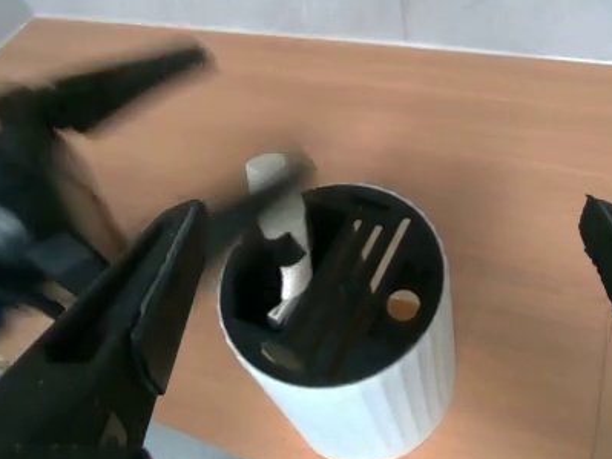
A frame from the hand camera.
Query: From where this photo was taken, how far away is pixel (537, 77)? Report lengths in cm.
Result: The range from the camera to pixel (537, 77) is 62.9 centimetres.
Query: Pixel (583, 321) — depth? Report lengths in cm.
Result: The depth of pixel (583, 321) is 45.2 centimetres.
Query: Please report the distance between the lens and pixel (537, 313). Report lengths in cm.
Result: The depth of pixel (537, 313) is 47.0 centimetres.
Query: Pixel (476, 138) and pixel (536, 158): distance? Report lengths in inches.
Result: From pixel (476, 138) to pixel (536, 158) it is 3.2 inches.
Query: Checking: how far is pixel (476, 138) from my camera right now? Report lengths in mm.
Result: Pixel (476, 138) lies at roughly 628 millimetres from the camera.
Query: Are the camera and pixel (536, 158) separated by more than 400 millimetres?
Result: Yes
